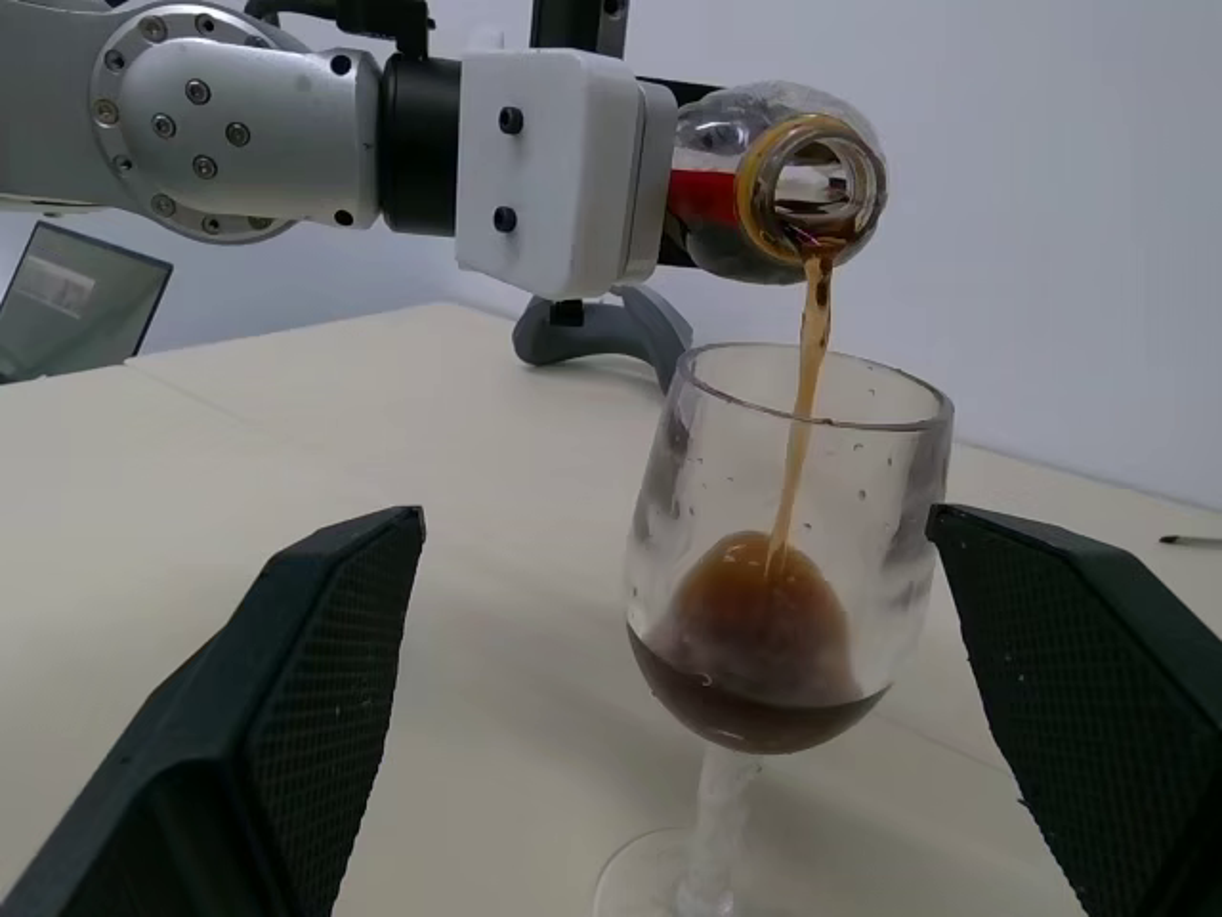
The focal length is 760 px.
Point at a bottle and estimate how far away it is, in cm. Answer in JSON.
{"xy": [778, 170], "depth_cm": 16.2}
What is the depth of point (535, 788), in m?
0.28
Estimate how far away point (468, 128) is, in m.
0.17
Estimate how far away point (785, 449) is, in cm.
14.9
